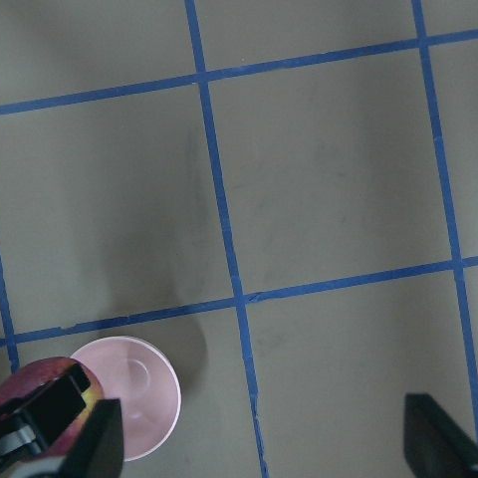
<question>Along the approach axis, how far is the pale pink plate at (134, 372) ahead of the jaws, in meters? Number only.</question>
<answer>0.316</answer>
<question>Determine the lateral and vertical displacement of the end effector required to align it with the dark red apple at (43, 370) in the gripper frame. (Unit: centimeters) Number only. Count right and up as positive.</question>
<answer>-15.5, -6.4</answer>
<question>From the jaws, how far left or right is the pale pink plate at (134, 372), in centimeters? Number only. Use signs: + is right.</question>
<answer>-11.1</answer>
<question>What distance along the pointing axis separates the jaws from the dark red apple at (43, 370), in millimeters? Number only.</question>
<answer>191</answer>
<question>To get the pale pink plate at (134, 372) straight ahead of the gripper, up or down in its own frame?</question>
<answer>down</answer>
